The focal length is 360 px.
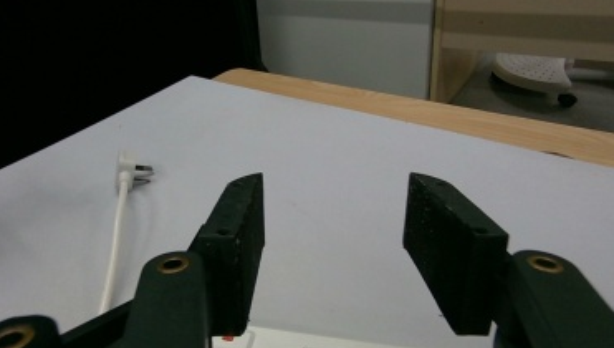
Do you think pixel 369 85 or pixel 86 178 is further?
pixel 369 85

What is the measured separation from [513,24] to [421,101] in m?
0.93

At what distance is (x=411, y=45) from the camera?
1.39 m

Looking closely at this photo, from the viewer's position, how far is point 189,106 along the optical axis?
1.724 ft

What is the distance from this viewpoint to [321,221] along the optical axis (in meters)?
0.30

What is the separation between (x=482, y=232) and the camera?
7.3cm

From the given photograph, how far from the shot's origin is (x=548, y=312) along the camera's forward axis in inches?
2.20

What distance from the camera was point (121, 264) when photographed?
293 millimetres

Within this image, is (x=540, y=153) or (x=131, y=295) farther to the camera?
(x=540, y=153)

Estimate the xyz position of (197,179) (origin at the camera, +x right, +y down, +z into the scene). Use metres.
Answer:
(-0.114, 0.006, 0.374)

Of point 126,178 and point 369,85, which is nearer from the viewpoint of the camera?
point 126,178

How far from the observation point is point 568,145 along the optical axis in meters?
0.36

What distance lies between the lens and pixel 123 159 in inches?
14.26

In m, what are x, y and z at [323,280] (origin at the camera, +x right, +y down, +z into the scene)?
(0.012, 0.076, 0.254)

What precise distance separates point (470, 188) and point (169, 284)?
298 mm

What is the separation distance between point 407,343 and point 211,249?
180 mm

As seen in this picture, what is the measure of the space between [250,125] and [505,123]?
0.989ft

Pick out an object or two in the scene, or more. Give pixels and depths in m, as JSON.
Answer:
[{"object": "plug", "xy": [128, 166], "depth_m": 0.360}]
